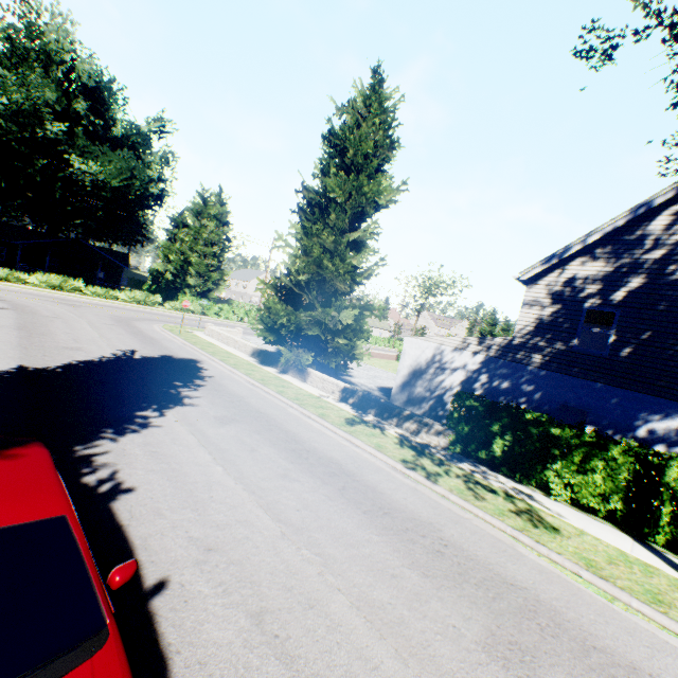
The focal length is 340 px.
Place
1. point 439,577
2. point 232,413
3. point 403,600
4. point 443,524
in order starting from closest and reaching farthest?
point 403,600, point 439,577, point 443,524, point 232,413

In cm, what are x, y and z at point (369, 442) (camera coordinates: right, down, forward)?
(94, 321, 1052)

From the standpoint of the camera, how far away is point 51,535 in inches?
105

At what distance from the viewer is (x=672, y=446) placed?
1023 centimetres

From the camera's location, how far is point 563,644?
4.64 metres

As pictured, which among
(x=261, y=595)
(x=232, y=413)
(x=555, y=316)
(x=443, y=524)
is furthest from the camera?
(x=555, y=316)

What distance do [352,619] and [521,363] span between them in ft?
38.7

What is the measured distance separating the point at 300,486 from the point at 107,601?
4764 mm

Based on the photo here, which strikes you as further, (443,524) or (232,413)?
(232,413)

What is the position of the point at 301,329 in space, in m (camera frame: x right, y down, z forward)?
(-2.03, -0.49, 18.30)

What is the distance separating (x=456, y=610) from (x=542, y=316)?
1137cm

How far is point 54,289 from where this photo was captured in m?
31.3

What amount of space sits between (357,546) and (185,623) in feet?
9.21

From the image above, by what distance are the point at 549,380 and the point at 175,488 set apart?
1268 cm

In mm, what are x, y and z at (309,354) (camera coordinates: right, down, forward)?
(-1407, 742, 16375)

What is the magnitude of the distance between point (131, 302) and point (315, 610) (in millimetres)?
38807

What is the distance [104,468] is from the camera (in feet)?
20.2

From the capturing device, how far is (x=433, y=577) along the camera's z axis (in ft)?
17.5

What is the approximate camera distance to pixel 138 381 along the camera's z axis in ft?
37.4

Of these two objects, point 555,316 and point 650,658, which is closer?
point 650,658

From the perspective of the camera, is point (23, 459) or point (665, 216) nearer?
point (23, 459)

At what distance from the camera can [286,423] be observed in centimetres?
1082

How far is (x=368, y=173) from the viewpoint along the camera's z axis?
16.8 metres
